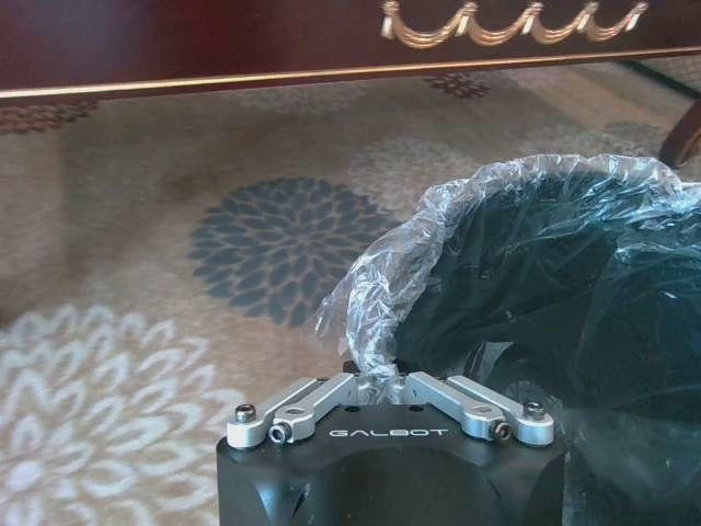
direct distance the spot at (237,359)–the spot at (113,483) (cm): 19.1
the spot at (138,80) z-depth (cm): 41.2
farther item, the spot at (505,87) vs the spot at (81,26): spot at (505,87)
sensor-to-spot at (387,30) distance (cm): 48.9
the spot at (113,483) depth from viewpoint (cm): 45.7
